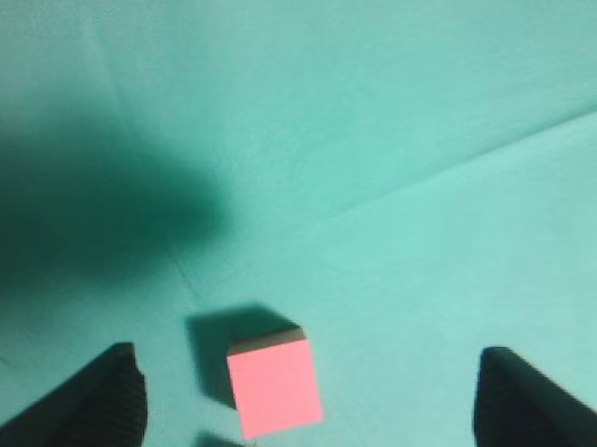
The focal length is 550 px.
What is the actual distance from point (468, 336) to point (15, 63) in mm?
224

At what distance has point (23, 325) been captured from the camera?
0.768ft

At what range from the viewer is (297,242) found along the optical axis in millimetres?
239

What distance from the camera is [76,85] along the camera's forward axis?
9.23 inches

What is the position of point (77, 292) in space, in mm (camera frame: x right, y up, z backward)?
(-92, -29, -235)

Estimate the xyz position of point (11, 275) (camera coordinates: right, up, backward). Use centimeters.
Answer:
(-11.8, -2.1, -23.4)

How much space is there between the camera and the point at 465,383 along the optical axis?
0.107 metres

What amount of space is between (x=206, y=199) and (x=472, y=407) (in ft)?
0.519

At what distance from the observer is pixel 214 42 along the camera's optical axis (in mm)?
236

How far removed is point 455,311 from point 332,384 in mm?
62

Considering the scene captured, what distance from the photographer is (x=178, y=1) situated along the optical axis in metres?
0.235

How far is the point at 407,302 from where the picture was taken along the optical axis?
241 mm

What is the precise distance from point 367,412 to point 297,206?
0.094 m

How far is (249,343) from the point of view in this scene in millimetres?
228

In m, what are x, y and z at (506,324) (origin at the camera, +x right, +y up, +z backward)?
(0.092, -0.045, -0.244)

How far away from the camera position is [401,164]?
0.240m

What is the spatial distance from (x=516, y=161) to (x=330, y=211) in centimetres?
8.5

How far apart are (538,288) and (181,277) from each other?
157 millimetres
